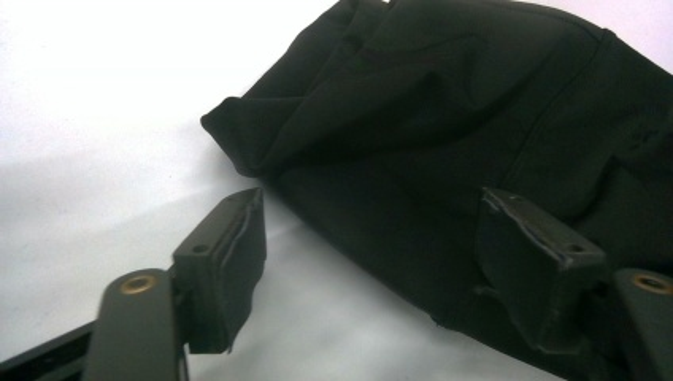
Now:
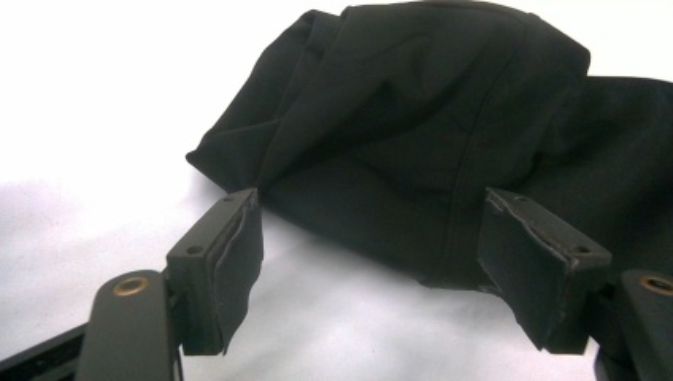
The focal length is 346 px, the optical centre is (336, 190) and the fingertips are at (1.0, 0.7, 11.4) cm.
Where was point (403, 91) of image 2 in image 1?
[448, 94]
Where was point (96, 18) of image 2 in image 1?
out of view
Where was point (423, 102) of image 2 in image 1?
[468, 110]
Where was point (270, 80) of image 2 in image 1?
[301, 64]
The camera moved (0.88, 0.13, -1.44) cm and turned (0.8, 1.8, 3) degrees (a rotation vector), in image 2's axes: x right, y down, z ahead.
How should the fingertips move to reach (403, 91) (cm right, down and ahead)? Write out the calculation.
In image 1: (448, 94)
Lens distortion: small
Corrected for the turn = (448, 94) rotated by (-0.8, -1.8, -3) degrees = (431, 95)
Disparity in x = 431 - 403 = 28 px
Pixels from centre = 431 - 336 = 95 px
Depth = (focal length * move right - pixels from centre * move ahead) / disparity = (346 * 0.88 - 95 * (-1.44)) / 28 = (304.48 - (-136.8)) / 28 = 441.28 / 28 = 15.8 cm
Right of the camera = (x - centre x) * depth / focal length = (403 - 336) * 15.8 / 346 = 3.1 cm
Down from the camera = (y - centre y) * depth / focal length = (91 - 190) * 15.8 / 346 = -4.5 cm
Offset = (right, down, depth) - fingertips = (3.1, -4.5, 15.8) - (1.0, 0.7, 11.4) = (2.1, -5.2, 4.4) cm
Between the fingers? no
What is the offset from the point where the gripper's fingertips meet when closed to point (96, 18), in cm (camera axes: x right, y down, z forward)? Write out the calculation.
In image 1: out of view, so can't triangulate
Depth: about 18.5 cm
Right of the camera: about -13.0 cm
Down from the camera: about -9.4 cm
Offset = (right, down, depth) - fingertips = (-13.0, -9.4, 18.5) - (1.0, 0.7, 11.4) = (-14.0, -10.1, 7.1) cm
Between the fingers? no
